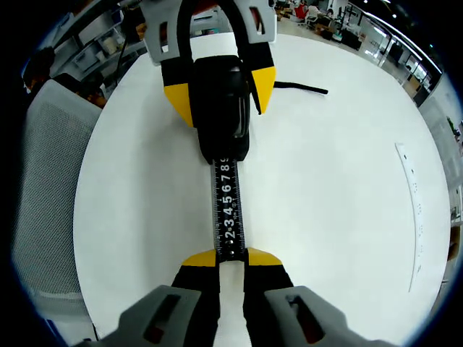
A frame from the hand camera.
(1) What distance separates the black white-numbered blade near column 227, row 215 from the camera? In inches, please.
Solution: From the lens, the black white-numbered blade near column 227, row 215 is about 5 inches away.
